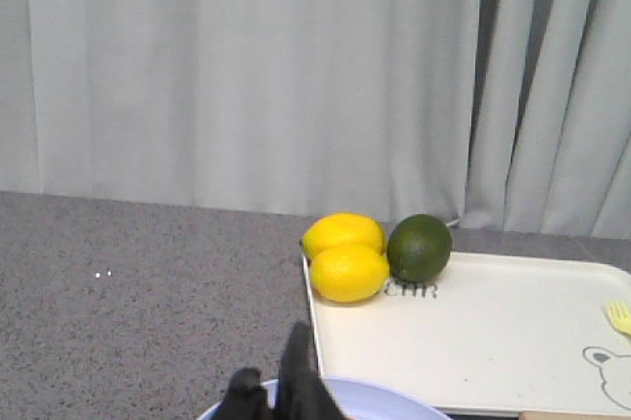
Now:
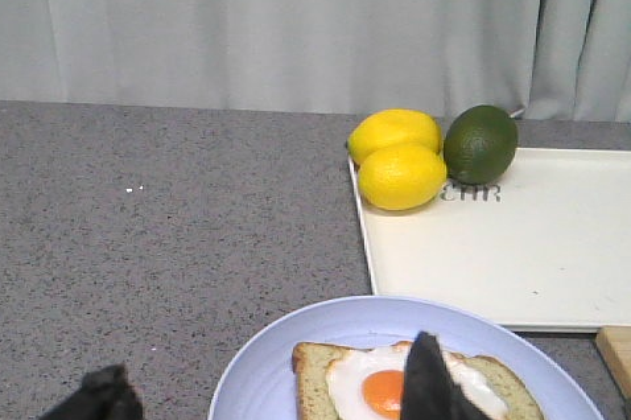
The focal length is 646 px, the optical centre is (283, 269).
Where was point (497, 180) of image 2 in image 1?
[434, 279]
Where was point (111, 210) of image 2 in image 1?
[79, 293]
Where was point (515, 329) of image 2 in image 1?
[447, 411]
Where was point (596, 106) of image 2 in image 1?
[522, 219]
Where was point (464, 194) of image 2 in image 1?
[404, 291]
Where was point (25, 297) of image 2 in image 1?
out of view
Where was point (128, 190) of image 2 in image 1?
[97, 275]
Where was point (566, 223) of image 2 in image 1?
[495, 320]
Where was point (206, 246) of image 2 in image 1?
[168, 328]
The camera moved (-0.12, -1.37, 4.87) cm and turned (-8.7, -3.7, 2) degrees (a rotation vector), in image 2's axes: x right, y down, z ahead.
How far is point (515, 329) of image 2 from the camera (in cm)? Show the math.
Match in image 1: (447, 411)
Lens distortion: small
With the camera's turn undone = (447, 411) rotated by (8.7, 3.7, -2) degrees = (491, 306)
Shift in x = 491 - 515 = -24 px
Pixels from centre = 491 - 283 = 208 px
Depth = (focal length * move right - pixels from centre * move ahead) / shift = (646 * (-0.12) - 208 * 4.87) / (-24) = (-77.52 - 1012.96) / (-24) = -1090.48 / (-24) = 45.4 cm
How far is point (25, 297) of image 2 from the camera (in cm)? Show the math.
Match in image 1: out of view, so can't triangulate
Depth by eye ≈ 47.7 cm
